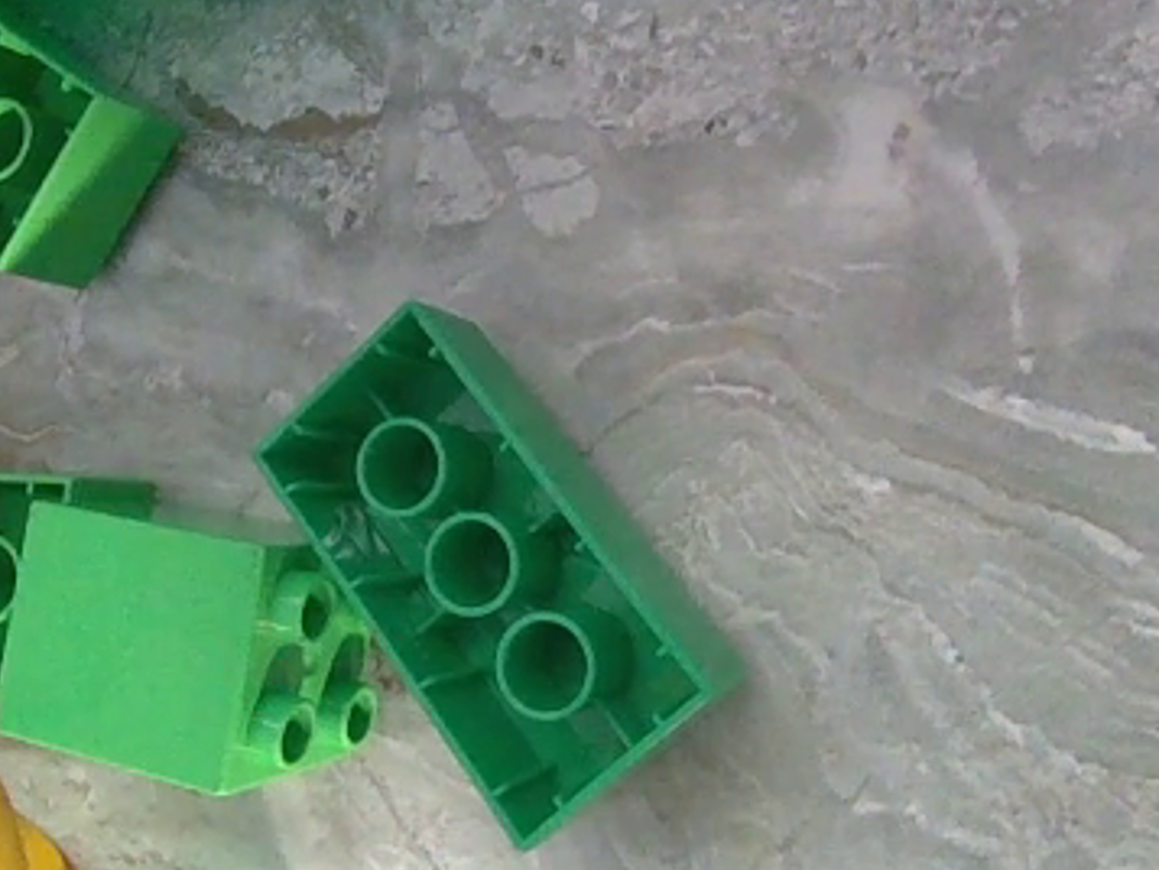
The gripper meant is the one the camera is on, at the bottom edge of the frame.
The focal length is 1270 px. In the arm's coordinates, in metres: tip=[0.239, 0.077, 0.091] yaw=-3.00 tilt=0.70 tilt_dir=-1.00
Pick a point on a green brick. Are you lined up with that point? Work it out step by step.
Green brick: pixel (34, 160)
Going straight down, the gripper lands at: (831, 720)
Offset right in the image ≈ -0.115 m
Offset up in the image ≈ 0.085 m
Image right, in the arm's axes = (cos(yaw), sin(yaw)) = (cos(-3.00), sin(-3.00)) = (-0.990, -0.141)
Image up, in the arm's axes = (-sin(yaw), cos(yaw)) = (0.141, -0.990)
Move = offset right × image right + offset up × image up = -0.115 × (-0.990, -0.141) + 0.085 × (0.141, -0.990) = (0.126, -0.068) m
Goal = tip + move = (0.239, 0.077) + (0.126, -0.068) = (0.365, 0.009) m
Length of the move = √(0.126² + (-0.068)²) = 0.143 m
Lined up (within 0.02 m)? 0.143 ≥ 0.02, so no
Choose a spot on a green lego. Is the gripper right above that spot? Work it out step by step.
Green lego: pixel (553, 641)
Going straight down, the gripper lands at: (831, 720)
Offset right in the image ≈ -0.032 m
Offset up in the image ≈ 0.012 m
Image right, in the arm's axes = (cos(yaw), sin(yaw)) = (cos(-3.00), sin(-3.00)) = (-0.990, -0.141)
Image up, in the arm's axes = (-sin(yaw), cos(yaw)) = (0.141, -0.990)
Move = offset right × image right + offset up × image up = -0.032 × (-0.990, -0.141) + 0.012 × (0.141, -0.990) = (0.033, -0.007) m
Goal = tip + move = (0.239, 0.077) + (0.033, -0.007) = (0.272, 0.070) m
Length of the move = √(0.033² + (-0.007)²) = 0.034 m
Lined up (within 0.02 m)? 0.034 ≥ 0.02, so no
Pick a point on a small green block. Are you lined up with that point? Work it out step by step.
Small green block: pixel (193, 657)
Going straight down, the gripper lands at: (831, 720)
Offset right in the image ≈ -0.075 m
Offset up in the image ≈ 0.011 m
Image right, in the arm's axes = (cos(yaw), sin(yaw)) = (cos(-3.00), sin(-3.00)) = (-0.990, -0.141)
Image up, in the arm's axes = (-sin(yaw), cos(yaw)) = (0.141, -0.990)
Move = offset right × image right + offset up × image up = -0.075 × (-0.990, -0.141) + 0.011 × (0.141, -0.990) = (0.076, 0.000) m
Goal = tip + move = (0.239, 0.077) + (0.076, 0.000) = (0.315, 0.077) m
Length of the move = √(0.076² + 0.000²) = 0.076 m
Lined up (within 0.02 m)? 0.076 ≥ 0.02, so no
